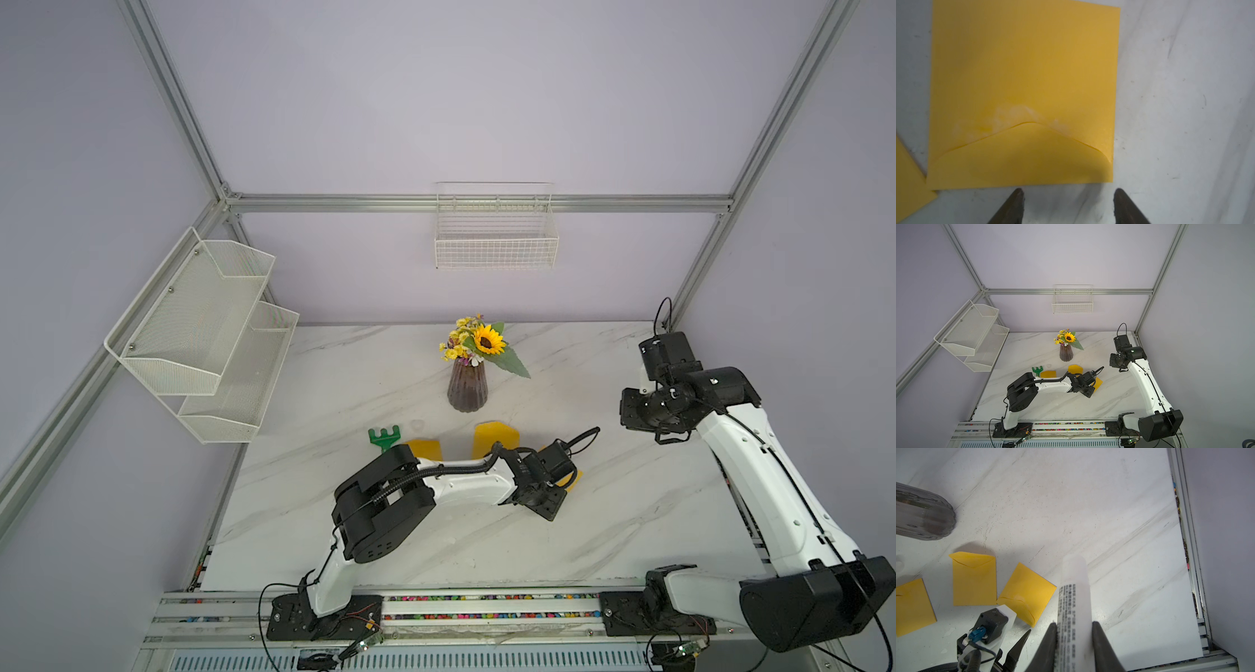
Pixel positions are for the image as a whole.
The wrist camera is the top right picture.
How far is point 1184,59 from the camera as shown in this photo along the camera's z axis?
120 millimetres

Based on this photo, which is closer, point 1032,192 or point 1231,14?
point 1032,192

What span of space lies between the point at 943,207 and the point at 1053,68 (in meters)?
0.10

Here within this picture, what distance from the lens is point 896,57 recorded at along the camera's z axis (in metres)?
0.08

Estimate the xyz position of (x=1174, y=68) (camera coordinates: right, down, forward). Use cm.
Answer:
(7.3, -3.0, 11.9)

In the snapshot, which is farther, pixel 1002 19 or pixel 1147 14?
pixel 1147 14

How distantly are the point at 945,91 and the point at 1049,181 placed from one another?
7.9 centimetres

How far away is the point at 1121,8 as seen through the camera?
4.23 inches

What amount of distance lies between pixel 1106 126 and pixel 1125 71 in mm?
38

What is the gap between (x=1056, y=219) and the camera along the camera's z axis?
4.17 inches

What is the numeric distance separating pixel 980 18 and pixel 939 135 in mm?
67

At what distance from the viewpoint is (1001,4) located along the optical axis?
3.57 inches

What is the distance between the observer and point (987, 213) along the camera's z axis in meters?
0.10

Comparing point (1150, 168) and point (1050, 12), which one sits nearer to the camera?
point (1050, 12)

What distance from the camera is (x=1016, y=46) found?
0.09 meters

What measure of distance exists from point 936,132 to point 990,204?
0.05 meters

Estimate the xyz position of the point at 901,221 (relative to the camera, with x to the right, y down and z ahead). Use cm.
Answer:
(-9.8, 5.8, 8.7)

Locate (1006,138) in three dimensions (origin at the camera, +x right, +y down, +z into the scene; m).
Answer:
(-0.042, 0.015, 0.095)

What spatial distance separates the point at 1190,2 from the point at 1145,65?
0.06 m

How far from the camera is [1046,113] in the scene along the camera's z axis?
9.9cm

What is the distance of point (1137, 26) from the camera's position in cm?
11.0
